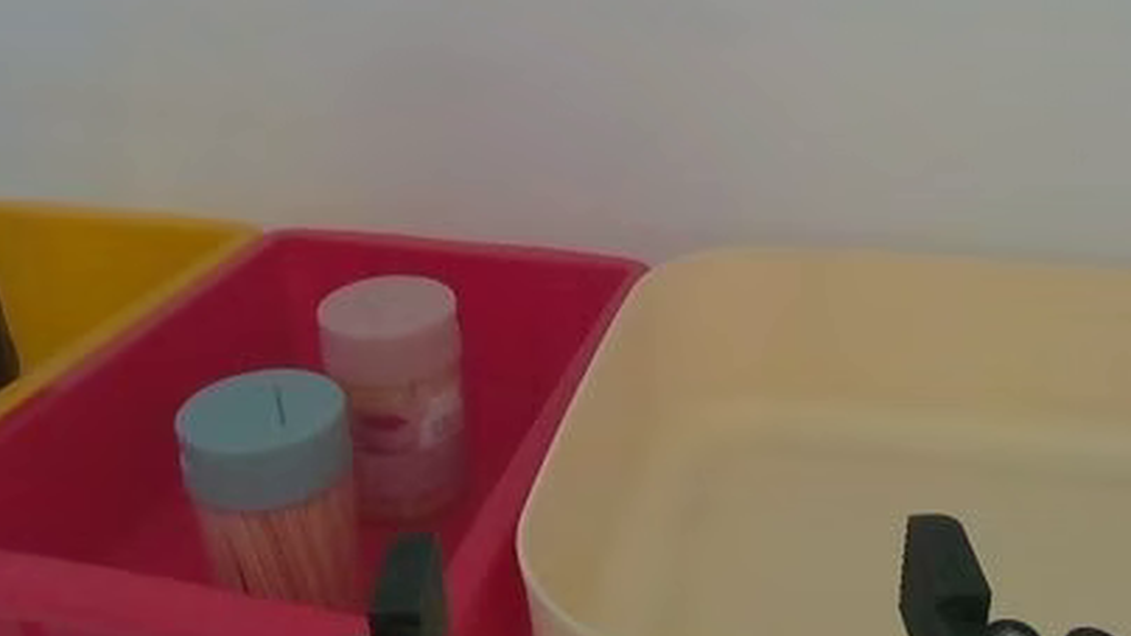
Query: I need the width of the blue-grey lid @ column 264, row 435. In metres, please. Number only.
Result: 0.046
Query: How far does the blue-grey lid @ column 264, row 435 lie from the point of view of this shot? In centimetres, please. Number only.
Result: 31.9
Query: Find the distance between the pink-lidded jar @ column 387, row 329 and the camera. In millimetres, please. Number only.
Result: 384
